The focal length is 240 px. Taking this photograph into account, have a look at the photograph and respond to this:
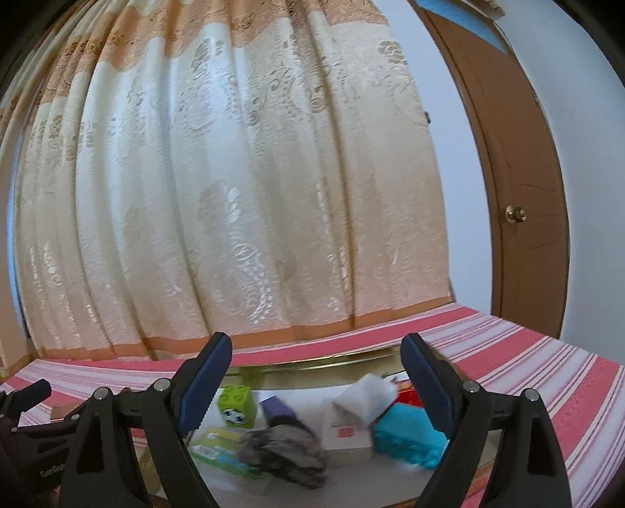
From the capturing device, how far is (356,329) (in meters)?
0.458

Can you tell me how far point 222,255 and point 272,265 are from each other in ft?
0.290

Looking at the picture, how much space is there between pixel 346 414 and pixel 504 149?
930mm

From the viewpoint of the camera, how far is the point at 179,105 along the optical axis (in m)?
0.355

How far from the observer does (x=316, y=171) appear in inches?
15.15

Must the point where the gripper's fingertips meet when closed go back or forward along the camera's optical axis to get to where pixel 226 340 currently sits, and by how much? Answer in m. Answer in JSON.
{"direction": "back", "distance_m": 0.025}

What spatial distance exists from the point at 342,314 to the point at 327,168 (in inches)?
10.58

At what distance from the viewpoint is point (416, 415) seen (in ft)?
0.539

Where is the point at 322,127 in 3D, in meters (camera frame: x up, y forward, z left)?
(0.260, 0.389, -0.013)

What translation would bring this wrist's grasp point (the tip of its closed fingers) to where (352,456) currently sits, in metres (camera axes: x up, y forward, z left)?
(-0.115, 0.020, -0.029)

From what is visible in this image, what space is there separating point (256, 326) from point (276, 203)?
0.731 feet

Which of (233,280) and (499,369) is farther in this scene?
(233,280)

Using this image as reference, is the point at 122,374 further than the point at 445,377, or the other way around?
the point at 122,374

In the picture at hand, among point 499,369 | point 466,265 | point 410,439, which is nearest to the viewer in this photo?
point 410,439

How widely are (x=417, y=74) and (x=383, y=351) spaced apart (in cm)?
75.3

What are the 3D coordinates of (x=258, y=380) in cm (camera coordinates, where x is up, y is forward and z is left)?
(-13.8, 27.1, 7.1)

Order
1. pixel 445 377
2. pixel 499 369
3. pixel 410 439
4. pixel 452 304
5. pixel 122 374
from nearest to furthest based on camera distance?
pixel 445 377
pixel 410 439
pixel 499 369
pixel 122 374
pixel 452 304

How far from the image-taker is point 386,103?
1.238ft

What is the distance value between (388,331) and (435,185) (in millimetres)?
308

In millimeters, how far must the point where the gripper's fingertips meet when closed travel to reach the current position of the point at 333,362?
167

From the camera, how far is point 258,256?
39.4 cm

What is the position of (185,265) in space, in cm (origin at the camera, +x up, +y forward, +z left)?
(0.6, 38.0, 22.9)

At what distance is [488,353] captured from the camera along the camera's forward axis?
0.275 meters

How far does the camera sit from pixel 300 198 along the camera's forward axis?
40.1 cm

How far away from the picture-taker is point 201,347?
39.7 cm

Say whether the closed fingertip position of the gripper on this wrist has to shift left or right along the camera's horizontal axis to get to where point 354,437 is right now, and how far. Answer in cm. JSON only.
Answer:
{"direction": "right", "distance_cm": 3.1}

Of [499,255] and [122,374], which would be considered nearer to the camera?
[122,374]
